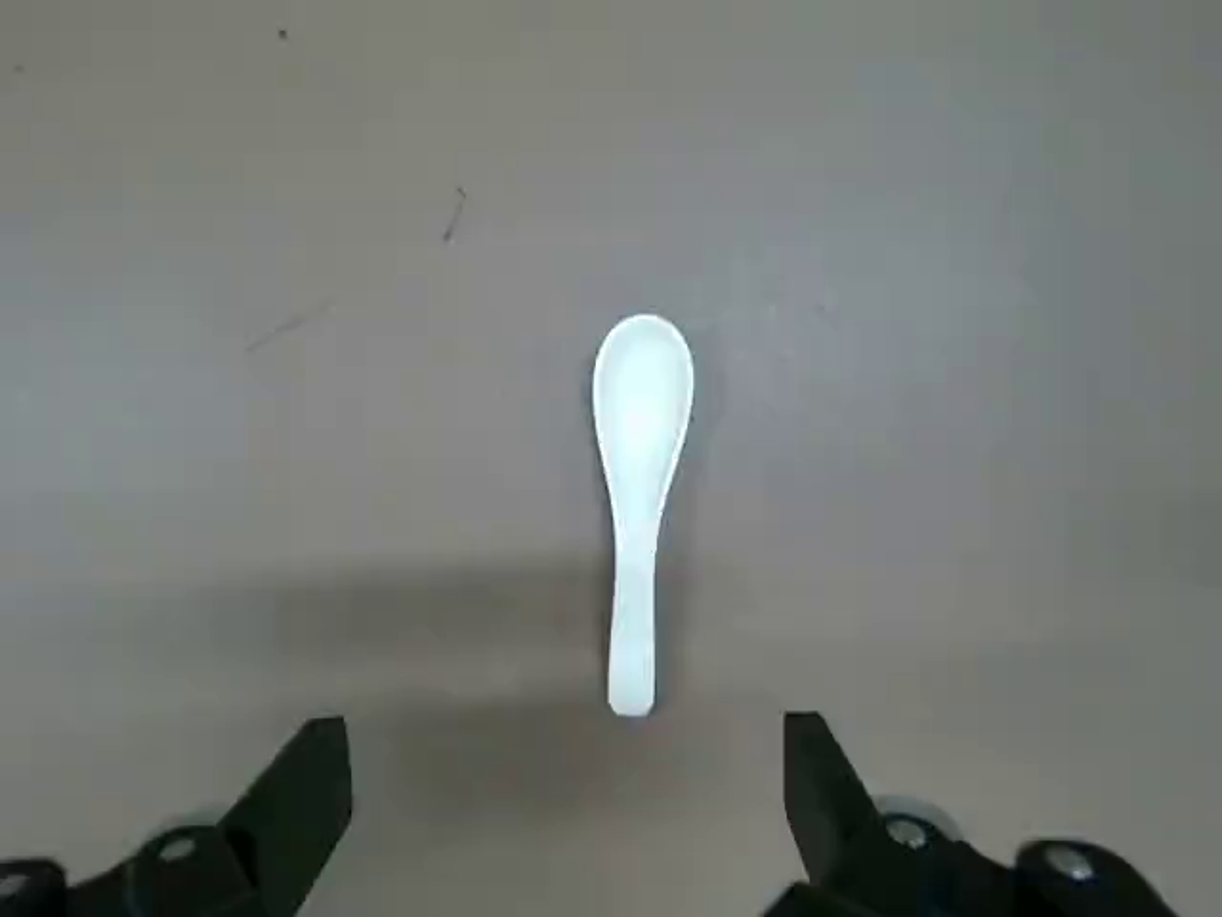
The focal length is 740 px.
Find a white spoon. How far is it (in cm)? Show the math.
Pixel: (642, 367)
Endpoints: (642, 316), (642, 715)
Apparent span = 715 − 316 = 399 px
Physical span ≈ 14.4 cm
Depth = focal length × physical span / apparent span = 740 × 14.4 / 399 = 26.7 cm
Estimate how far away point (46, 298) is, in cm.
28.0
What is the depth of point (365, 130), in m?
0.279
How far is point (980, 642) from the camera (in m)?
0.276
